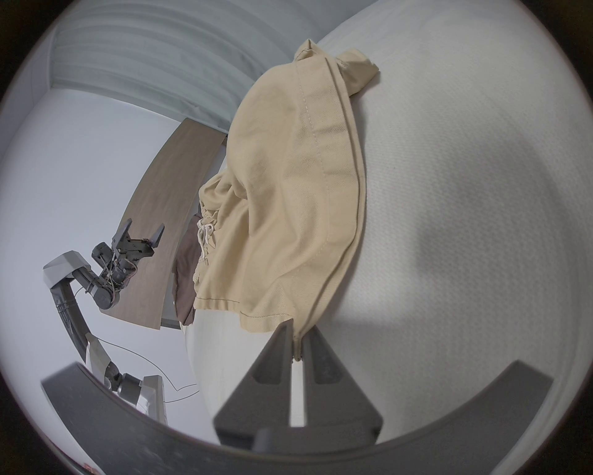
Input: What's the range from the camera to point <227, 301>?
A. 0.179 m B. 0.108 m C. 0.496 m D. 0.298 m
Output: A
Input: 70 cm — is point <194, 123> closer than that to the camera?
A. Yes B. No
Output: B
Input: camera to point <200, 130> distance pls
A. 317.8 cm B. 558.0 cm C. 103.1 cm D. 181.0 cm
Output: C
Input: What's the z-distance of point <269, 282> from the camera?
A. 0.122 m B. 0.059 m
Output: A
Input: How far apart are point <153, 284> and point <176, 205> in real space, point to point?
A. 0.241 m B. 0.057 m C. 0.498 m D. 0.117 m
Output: C
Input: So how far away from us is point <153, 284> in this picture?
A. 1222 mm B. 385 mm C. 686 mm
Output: C
